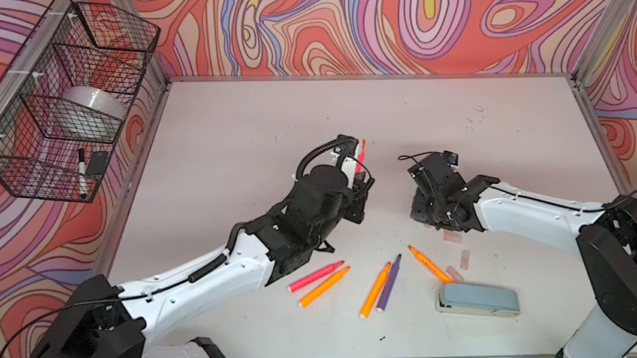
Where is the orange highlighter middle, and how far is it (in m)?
(368, 305), 0.835 m
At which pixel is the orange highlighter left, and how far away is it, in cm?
(324, 286), 85.8 cm
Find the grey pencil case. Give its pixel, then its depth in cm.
(465, 298), 79.5 cm
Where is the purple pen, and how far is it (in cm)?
(385, 292), 84.9 cm
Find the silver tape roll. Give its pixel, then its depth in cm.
(93, 111), 71.2 cm
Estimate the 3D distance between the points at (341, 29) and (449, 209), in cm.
64.9
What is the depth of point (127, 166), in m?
1.087
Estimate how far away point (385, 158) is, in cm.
79.0
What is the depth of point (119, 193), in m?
1.045
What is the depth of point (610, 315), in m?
0.503
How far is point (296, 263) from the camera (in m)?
0.605
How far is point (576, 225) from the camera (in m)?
0.510
